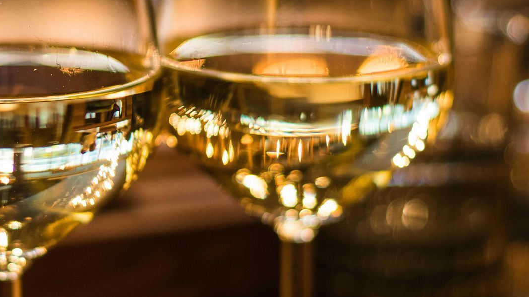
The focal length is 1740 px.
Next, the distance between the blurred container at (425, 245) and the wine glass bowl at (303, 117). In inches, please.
~4.7 in
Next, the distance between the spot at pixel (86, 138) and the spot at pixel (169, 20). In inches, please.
~3.2 in
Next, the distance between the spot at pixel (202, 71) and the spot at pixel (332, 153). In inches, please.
~1.8 in
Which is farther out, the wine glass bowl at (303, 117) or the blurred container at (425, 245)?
The blurred container
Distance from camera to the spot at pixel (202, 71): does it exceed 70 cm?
No
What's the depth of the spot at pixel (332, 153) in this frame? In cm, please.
~51.6 cm
